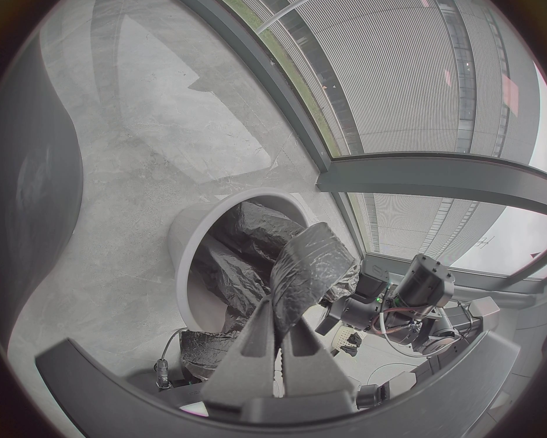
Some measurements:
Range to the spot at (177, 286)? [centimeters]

11.5 cm.

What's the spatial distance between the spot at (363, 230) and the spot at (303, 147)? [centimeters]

99.8 cm.

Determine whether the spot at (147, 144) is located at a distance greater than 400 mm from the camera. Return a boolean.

False

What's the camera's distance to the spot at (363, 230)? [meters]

1.219 m.

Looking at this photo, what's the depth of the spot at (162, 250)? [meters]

0.286 m.

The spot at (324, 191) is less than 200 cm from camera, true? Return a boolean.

True

